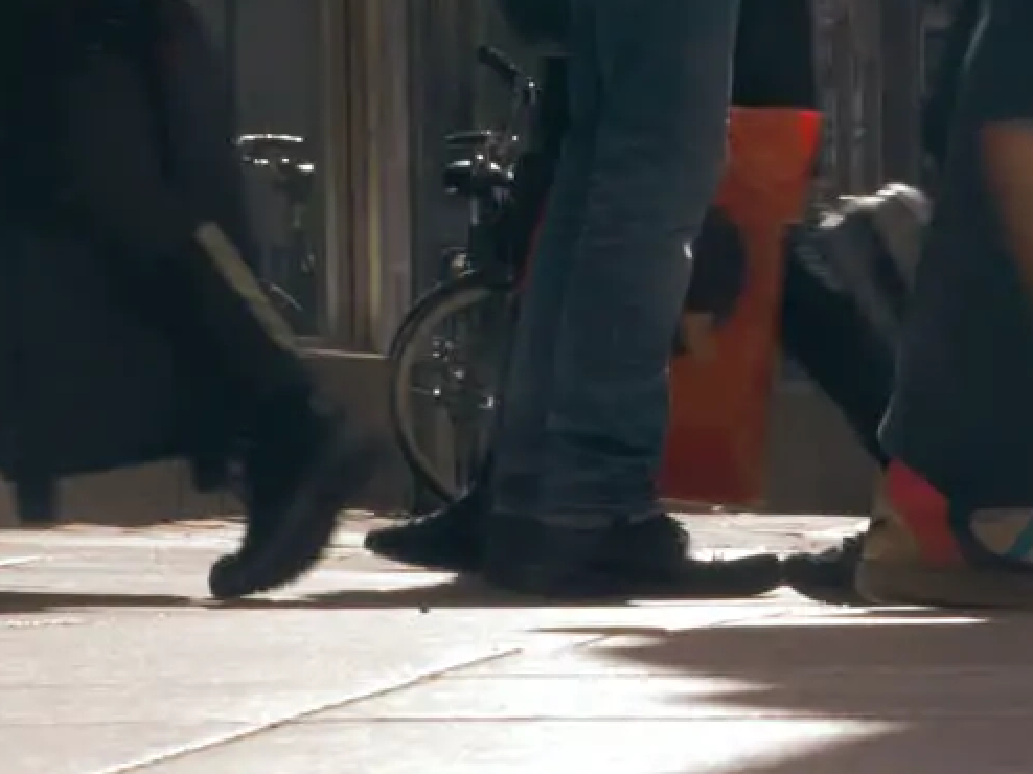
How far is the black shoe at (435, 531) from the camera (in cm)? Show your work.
Edge pixels: (365, 547), (487, 498)
Physical span across the line of sight ~ 17.0 cm
Span in the image = sqrt((487 - 365)**2 + (547 - 498)**2) = 131 px
Focal length ~ 4310 px
Depth = focal length * physical span / span in the image = 4310 * 17.0 / 131 = 559.3 cm
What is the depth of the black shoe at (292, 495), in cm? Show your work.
Edge pixels: (337, 413), (225, 601)
Physical span across the line of sight ~ 25.8 cm
Span in the image = sqrt((337 - 225)**2 + (601 - 413)**2) = 219 px
Depth = focal length * physical span / span in the image = 4310 * 25.8 / 219 = 507.8 cm
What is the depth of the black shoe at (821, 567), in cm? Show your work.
Edge pixels: (782, 565), (860, 565)
Physical span across the line of sight ~ 9.0 cm
Span in the image = 860 - 782 = 78 px
Depth = focal length * physical span / span in the image = 4310 * 9.0 / 78 = 497.3 cm
